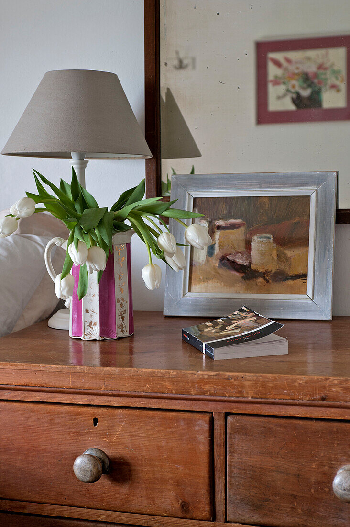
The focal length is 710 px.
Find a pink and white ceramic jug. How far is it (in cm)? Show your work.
Position in the image: (101, 296)
Endpoints: (100, 338), (114, 234)
Size in the image = √((114 - 100)² + (338 - 234)²) = 105 px
Actual size ≈ 19.7 cm
Depth = focal length · actual size / size in the image = 710 · 19.7 / 105 = 133.2 cm
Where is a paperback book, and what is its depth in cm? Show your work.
Position in the image: (237, 336)
Endpoints: (181, 335), (287, 339)
Size in the image = √((287 - 181)² + (339 - 335)²) = 106 px
Actual size ≈ 18.4 cm
Depth = focal length · actual size / size in the image = 710 · 18.4 / 106 = 123.2 cm
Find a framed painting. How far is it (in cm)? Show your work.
Position in the image: (257, 244)
Endpoints: (167, 274), (334, 219)
Size in the image = √((334 - 167)² + (274 - 219)²) = 176 px
Actual size ≈ 37.1 cm
Depth = focal length · actual size / size in the image = 710 · 37.1 / 176 = 149.7 cm
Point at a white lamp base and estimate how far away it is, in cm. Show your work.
Position in the image: (64, 313)
Endpoints: (55, 328), (78, 153)
Size in the image = √((78 - 55)² + (328 - 153)²) = 177 px
Actual size ≈ 36.2 cm
Depth = focal length · actual size / size in the image = 710 · 36.2 / 177 = 145.2 cm
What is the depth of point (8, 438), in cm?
121.7
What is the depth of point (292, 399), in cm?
113.4
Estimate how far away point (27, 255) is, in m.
1.446
